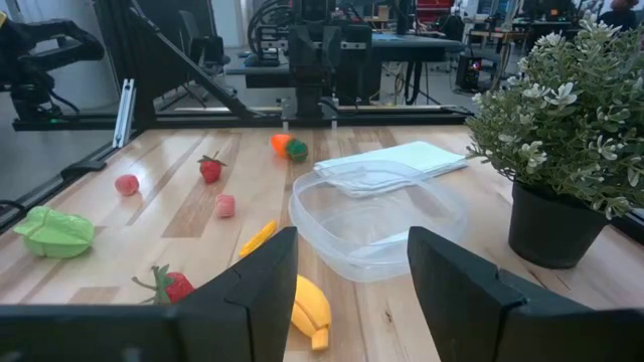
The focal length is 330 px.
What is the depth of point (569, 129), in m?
0.250
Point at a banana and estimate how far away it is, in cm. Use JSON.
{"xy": [312, 308], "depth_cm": 24.7}
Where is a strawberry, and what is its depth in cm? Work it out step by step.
Pixel: (211, 165)
Edge pixels: (207, 156), (218, 178)
Size in pixels = sqrt((218 - 207)^2 + (178 - 156)^2) = 25 px
True size ≈ 3.7 cm
Depth = focal length * true size / size in pixels = 330 * 3.7 / 25 = 48.8 cm
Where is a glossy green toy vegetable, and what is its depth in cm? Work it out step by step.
Pixel: (56, 231)
Edge pixels: (20, 225), (90, 244)
Size in pixels = sqrt((90 - 20)^2 + (244 - 225)^2) = 73 px
True size ≈ 7.2 cm
Depth = focal length * true size / size in pixels = 330 * 7.2 / 73 = 32.5 cm
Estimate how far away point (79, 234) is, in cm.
33.0
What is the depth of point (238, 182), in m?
0.491
